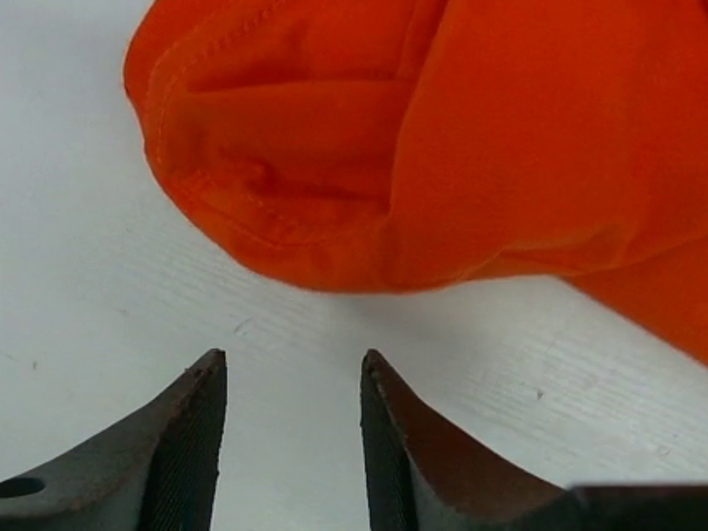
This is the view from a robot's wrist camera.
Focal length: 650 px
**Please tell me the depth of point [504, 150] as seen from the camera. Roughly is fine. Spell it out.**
fifteen centimetres

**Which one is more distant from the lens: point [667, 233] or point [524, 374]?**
point [524, 374]

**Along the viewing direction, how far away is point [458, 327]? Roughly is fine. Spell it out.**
nineteen centimetres

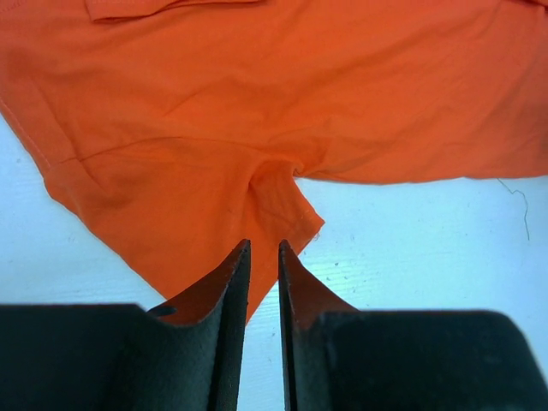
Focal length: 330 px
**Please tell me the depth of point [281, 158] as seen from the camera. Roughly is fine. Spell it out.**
twenty-nine centimetres

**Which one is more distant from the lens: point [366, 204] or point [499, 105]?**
point [499, 105]

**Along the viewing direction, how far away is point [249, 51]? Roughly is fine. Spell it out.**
twenty-nine centimetres

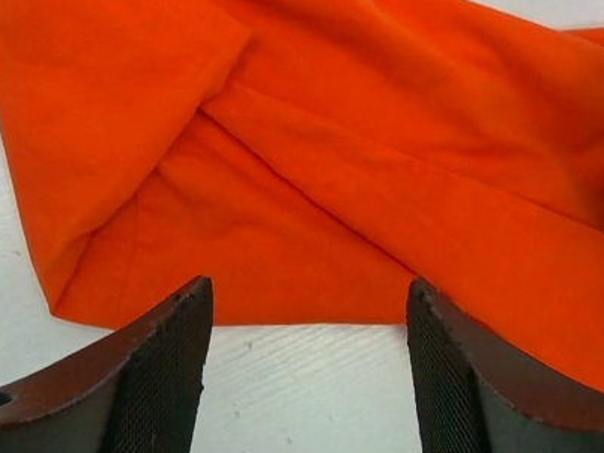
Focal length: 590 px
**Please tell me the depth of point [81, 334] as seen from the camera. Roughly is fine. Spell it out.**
twenty-nine centimetres

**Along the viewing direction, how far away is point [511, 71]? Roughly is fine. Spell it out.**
thirty-two centimetres

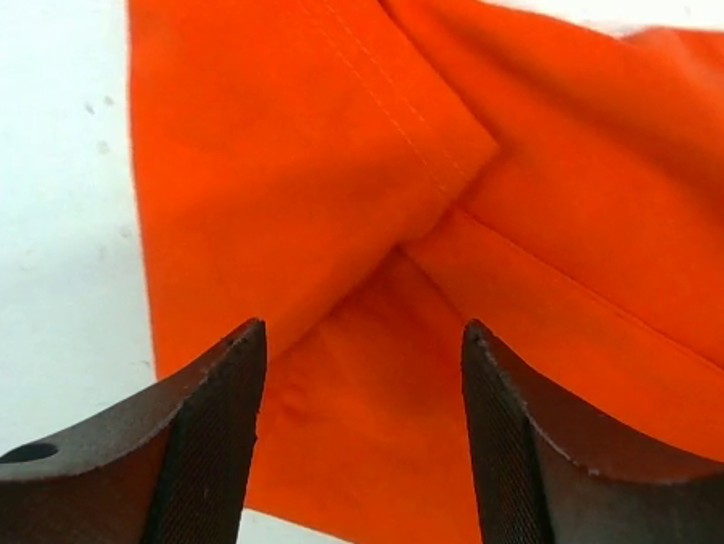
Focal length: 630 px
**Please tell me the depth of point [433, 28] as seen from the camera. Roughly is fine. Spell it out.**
eighteen centimetres

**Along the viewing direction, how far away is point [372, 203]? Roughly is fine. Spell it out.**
eighteen centimetres

